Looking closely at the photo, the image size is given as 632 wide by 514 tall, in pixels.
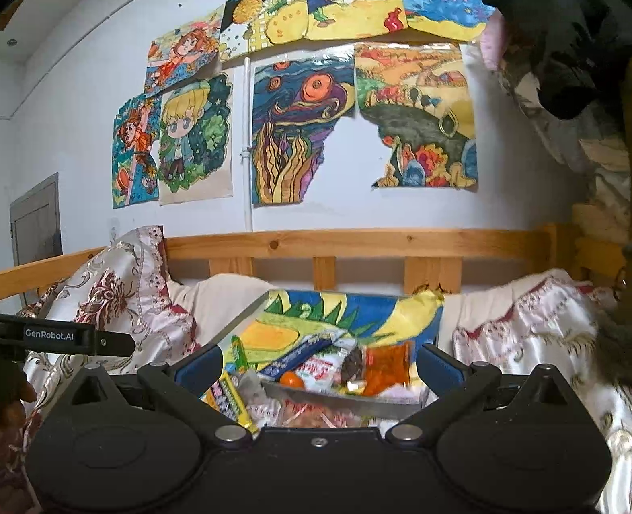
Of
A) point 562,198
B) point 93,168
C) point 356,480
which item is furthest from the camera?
point 93,168

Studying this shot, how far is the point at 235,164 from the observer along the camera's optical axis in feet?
2.316

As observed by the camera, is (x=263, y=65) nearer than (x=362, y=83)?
No

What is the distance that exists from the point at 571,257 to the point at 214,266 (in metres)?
0.795

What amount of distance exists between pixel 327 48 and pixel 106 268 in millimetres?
696

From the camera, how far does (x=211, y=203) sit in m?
0.740

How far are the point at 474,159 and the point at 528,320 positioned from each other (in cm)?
37.8

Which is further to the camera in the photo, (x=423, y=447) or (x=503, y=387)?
(x=503, y=387)

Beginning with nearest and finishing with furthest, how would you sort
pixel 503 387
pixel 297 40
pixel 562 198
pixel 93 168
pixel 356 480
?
pixel 356 480 → pixel 503 387 → pixel 562 198 → pixel 297 40 → pixel 93 168

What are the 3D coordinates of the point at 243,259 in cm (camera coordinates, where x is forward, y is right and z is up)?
(66.6, -16.4, -0.4)

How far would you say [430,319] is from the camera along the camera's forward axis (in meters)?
0.449

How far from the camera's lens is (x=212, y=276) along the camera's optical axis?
2.125 ft

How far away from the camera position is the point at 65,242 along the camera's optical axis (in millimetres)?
977

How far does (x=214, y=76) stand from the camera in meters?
0.688

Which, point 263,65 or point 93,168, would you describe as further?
point 93,168

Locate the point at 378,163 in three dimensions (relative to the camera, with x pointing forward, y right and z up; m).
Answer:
(0.624, 0.136, 0.204)

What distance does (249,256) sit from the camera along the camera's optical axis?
2.166 ft

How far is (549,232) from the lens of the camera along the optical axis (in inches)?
18.84

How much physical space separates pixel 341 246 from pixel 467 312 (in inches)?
10.85

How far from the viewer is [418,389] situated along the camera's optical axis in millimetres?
315

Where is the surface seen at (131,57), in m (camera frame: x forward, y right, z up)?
(0.761, -0.670, 0.739)

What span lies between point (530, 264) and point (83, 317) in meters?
0.827

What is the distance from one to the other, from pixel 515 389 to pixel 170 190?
87.5 centimetres
